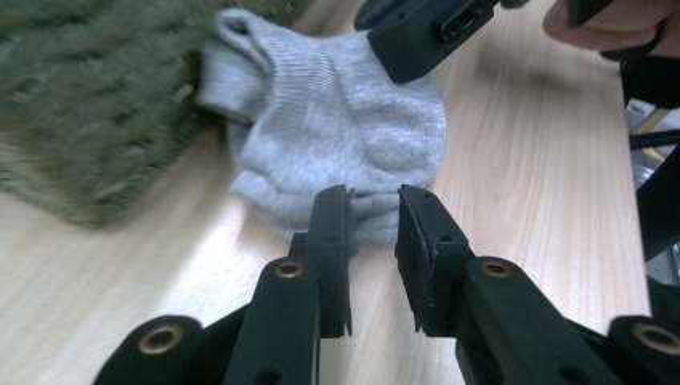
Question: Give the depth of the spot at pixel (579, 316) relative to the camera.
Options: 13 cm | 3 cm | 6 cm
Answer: 13 cm

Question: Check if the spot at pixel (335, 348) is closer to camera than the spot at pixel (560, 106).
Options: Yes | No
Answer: Yes

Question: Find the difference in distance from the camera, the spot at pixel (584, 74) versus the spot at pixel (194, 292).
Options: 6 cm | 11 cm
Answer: 11 cm

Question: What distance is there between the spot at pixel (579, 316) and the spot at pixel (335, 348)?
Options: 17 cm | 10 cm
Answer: 10 cm

